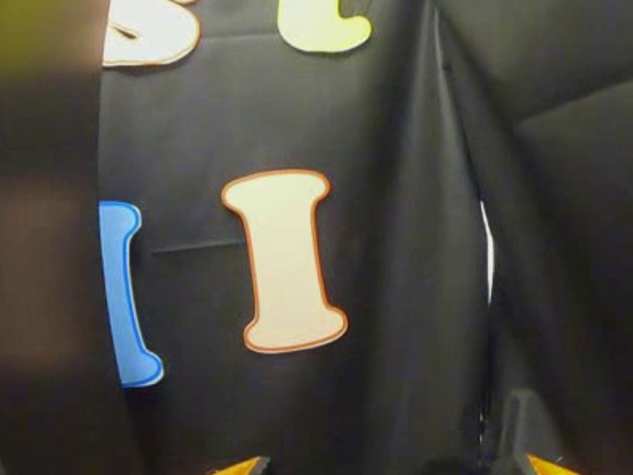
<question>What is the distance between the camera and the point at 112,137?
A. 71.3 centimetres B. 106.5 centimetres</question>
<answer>A.</answer>
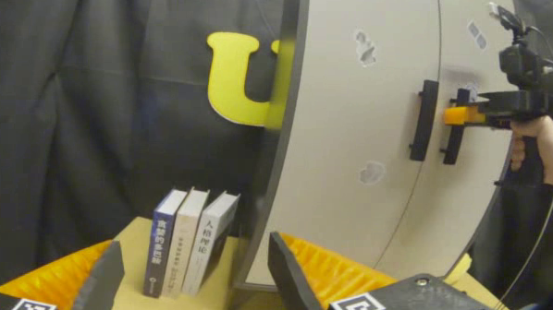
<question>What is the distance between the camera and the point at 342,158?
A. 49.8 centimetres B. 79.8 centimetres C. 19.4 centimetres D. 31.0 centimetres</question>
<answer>A.</answer>
